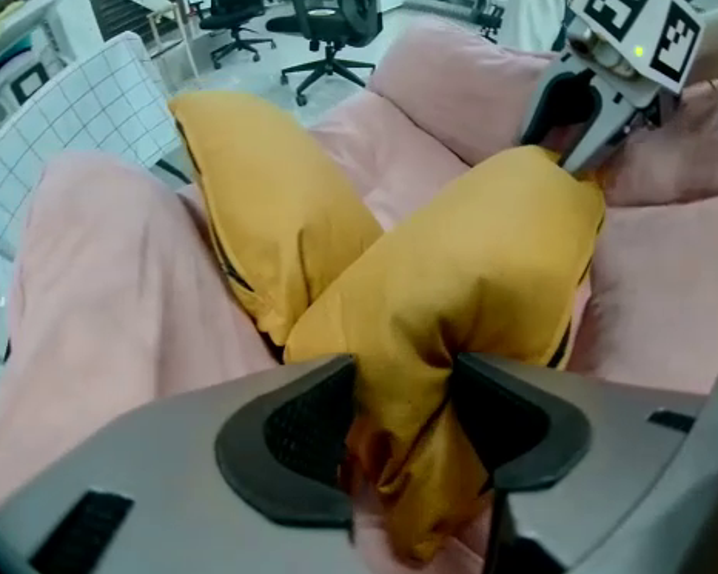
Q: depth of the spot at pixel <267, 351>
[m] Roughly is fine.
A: 0.17
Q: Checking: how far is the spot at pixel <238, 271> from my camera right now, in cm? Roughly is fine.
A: 18
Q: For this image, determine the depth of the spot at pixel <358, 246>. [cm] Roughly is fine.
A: 20
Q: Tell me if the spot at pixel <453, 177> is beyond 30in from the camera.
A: No.
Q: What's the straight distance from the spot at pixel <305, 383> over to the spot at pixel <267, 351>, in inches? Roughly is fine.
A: 4
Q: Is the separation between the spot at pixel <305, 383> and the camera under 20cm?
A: Yes.
